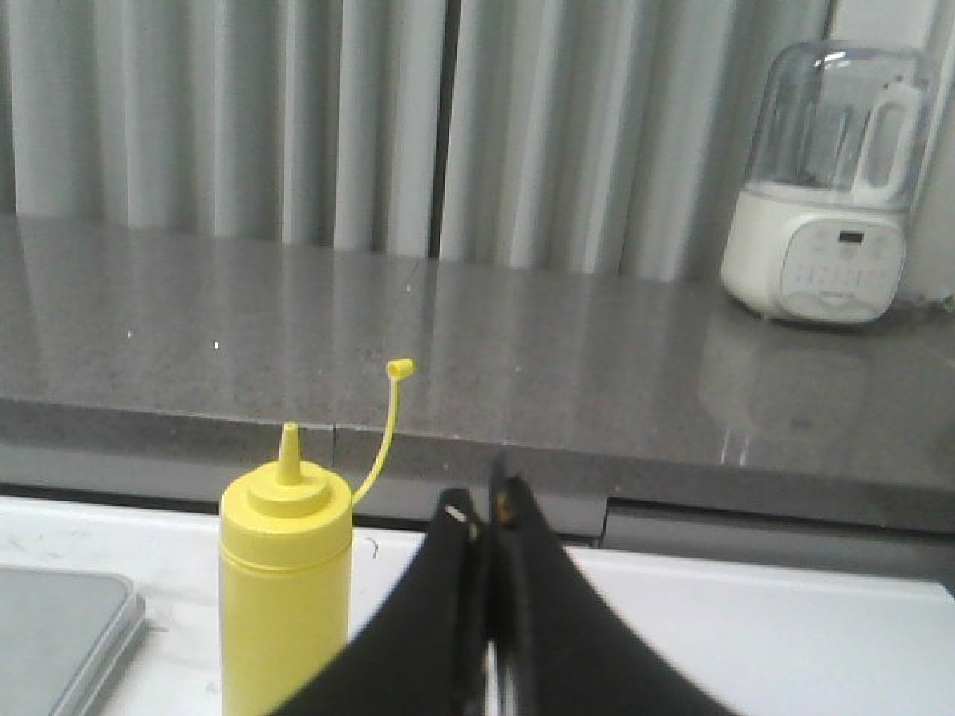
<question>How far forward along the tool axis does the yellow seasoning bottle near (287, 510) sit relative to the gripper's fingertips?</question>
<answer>Roughly 18.9 centimeters.</answer>
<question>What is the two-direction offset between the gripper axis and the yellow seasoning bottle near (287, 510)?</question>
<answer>8.9 centimeters left / 12.0 centimeters down.</answer>
